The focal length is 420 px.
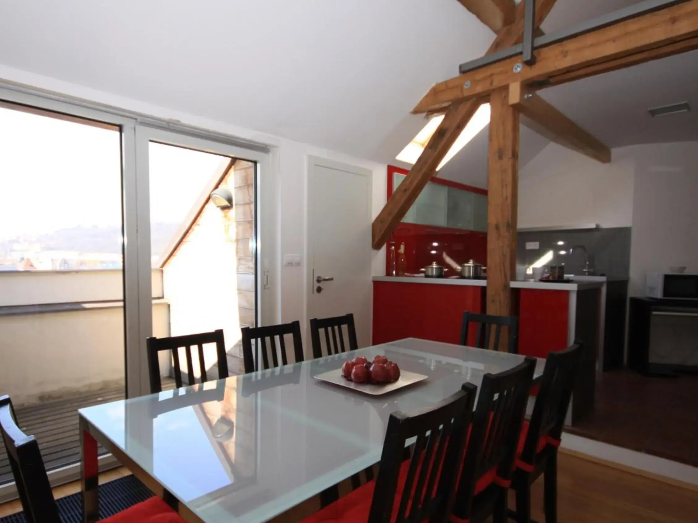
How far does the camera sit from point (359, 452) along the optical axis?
114 centimetres

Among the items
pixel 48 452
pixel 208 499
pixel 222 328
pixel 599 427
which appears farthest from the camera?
pixel 222 328

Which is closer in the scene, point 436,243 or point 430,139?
point 430,139

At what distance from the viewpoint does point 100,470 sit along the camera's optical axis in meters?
2.40

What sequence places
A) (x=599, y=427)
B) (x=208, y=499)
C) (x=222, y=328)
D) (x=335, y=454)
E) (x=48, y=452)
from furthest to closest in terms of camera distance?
1. (x=222, y=328)
2. (x=599, y=427)
3. (x=48, y=452)
4. (x=335, y=454)
5. (x=208, y=499)

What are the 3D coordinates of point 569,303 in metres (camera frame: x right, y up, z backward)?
(1.51, -0.30, -2.98)

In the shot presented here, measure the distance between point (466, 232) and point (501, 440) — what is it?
433 centimetres

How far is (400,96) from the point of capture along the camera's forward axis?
11.7 ft

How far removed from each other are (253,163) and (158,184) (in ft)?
2.54

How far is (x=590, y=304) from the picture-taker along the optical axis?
3187 mm

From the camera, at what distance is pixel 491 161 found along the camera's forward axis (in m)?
3.28

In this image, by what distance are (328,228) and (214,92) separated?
147 cm

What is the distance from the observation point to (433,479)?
3.60 ft

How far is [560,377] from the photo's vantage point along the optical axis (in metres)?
1.62

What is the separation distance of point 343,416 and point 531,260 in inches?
205

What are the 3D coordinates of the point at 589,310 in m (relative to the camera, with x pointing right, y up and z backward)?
(1.76, -0.37, -3.18)

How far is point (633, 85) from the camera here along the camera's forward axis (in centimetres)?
370

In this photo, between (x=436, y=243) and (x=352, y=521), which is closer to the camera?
(x=352, y=521)

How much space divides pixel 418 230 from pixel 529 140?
180cm

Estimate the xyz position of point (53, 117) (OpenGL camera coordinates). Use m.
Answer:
(-1.68, 0.82, -2.32)

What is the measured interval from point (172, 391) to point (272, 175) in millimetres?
2139

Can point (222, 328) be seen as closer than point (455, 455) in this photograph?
No

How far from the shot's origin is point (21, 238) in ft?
7.75
